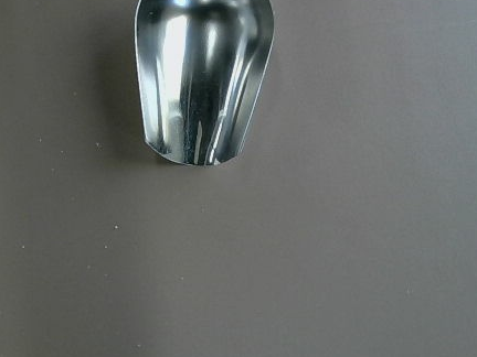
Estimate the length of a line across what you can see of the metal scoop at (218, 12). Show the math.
Actual span ≈ 9.4 cm
Edges: (136, 12), (272, 12)
Apparent span = 272 − 136 = 136 px
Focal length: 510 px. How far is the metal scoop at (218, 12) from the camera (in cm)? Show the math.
Depth = focal length × actual span ÷ apparent span = 510 × 9.4 ÷ 136 = 35.2 cm
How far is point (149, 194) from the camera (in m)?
0.383
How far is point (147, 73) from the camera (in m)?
0.360
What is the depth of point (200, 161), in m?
0.373
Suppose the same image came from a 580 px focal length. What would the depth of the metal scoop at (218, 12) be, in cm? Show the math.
Depth = focal length × actual span ÷ apparent span = 580 × 9.4 ÷ 136 = 40.1 cm
